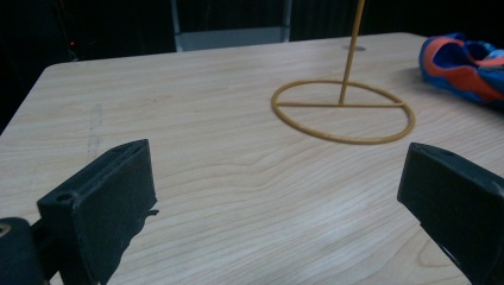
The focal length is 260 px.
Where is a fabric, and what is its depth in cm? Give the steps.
Pixel: (460, 62)
Endpoints: (457, 94), (476, 42)
Size in the image = √((476 - 457)² + (94 - 42)²) = 55 px
Physical size ≈ 7.2 cm
Depth = focal length · physical size / size in the image = 260 · 7.2 / 55 = 34.0 cm
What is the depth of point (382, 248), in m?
0.148
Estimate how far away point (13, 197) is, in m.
0.176
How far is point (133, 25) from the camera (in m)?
1.426
